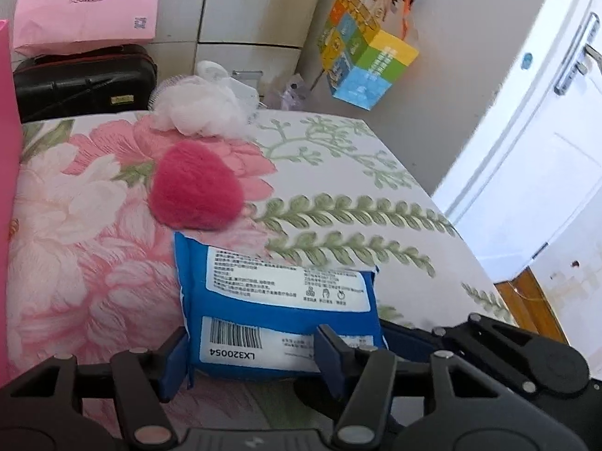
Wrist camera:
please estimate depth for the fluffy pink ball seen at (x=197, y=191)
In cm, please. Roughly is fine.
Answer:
The fluffy pink ball seen at (x=197, y=191) sits about 20 centimeters away.
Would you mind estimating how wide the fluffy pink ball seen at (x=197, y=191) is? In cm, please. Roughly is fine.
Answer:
I'd estimate 6 centimeters.
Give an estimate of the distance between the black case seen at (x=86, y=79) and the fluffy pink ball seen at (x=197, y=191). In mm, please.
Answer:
approx 583 millimeters
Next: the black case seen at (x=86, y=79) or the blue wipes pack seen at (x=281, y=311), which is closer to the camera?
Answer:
It looks like the blue wipes pack is nearer.
